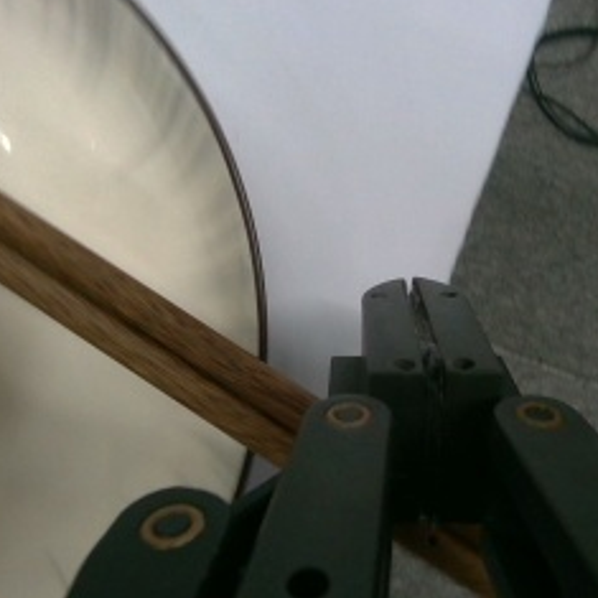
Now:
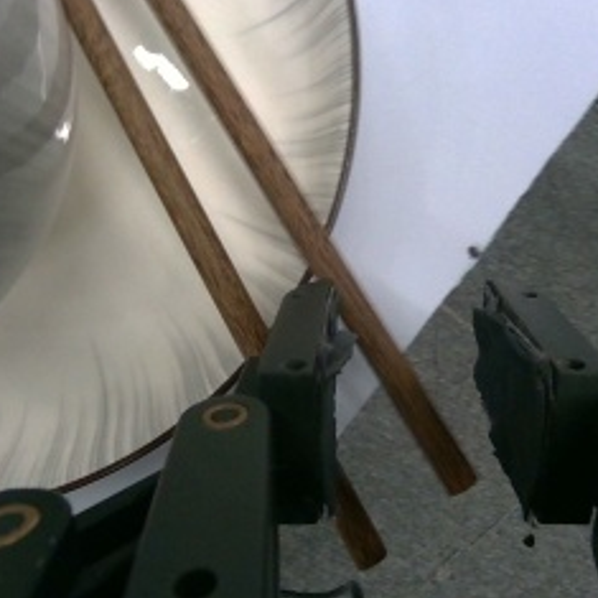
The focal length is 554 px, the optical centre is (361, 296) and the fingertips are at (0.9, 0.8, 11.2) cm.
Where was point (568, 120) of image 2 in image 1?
[491, 141]
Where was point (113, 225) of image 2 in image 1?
[46, 408]
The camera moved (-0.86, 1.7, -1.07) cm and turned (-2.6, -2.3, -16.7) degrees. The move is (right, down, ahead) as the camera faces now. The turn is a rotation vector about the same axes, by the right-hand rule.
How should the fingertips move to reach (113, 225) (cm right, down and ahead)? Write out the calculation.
Same point in image 1: (46, 408)
Lens distortion: small
With the camera's turn undone = (46, 408) rotated by (2.6, 2.3, 16.7) degrees = (61, 291)
Disparity in y = 291 - 225 = 66 px
Pixels from centre = 291 - 296 = -5 px
Depth = (focal length * move down - pixels from centre * move ahead) / disparity = (554 * 1.7 - (-5) * (-1.07)) / 66 = (941.8 - 5.35) / 66 = 936.45 / 66 = 14.2 cm
Right of the camera = (x - centre x) * depth / focal length = (113 - 361) * 14.2 / 554 = -6.4 cm
Down from the camera = (y - centre y) * depth / focal length = (225 - 296) * 14.2 / 554 = -1.8 cm
From the fingertips = (right, down, depth) - fingertips = (-6.4, -1.8, 14.2) - (0.9, 0.8, 11.2) = (-7.3, -2.6, 3.0) cm
Would the fingertips close on that exact spot? no
